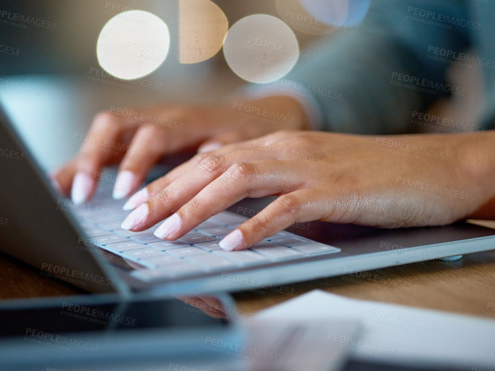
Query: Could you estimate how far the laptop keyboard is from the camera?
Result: around 397 mm
